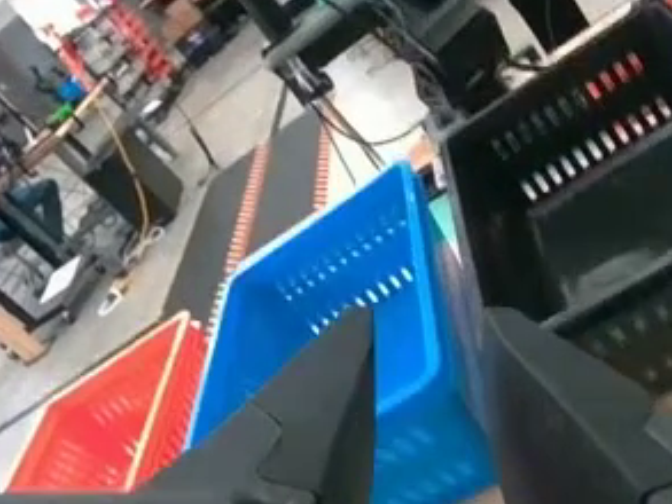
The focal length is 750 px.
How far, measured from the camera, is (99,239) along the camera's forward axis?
4512 mm

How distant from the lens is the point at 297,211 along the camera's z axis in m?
3.255

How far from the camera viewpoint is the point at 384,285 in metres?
0.364

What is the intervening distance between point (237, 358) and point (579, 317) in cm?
17.9

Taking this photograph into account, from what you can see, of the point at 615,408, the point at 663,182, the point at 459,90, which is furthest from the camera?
the point at 459,90

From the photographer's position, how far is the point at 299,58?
110.7cm

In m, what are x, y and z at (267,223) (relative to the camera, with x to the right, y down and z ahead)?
(-0.310, -0.134, 3.394)

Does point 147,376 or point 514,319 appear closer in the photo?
point 514,319

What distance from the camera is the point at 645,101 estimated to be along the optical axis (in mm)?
316

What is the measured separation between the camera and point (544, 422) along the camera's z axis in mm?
81

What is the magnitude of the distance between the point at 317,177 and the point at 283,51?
2261 mm

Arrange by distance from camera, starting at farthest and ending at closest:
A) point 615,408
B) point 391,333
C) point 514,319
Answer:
point 391,333
point 514,319
point 615,408

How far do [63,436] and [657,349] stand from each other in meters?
0.341

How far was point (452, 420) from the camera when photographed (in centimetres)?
23.3

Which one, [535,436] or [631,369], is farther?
[631,369]

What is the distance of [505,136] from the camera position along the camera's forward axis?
33.3 cm

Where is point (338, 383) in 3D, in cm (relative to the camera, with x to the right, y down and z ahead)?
(0.0, 1.4, 8.0)

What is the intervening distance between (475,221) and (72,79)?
4.883m

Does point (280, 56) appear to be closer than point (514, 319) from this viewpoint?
No

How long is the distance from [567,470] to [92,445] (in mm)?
401

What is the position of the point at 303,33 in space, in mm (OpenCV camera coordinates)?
(-47, -324, 1083)

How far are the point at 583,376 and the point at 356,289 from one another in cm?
28.8

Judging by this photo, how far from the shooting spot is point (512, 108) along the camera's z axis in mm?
326
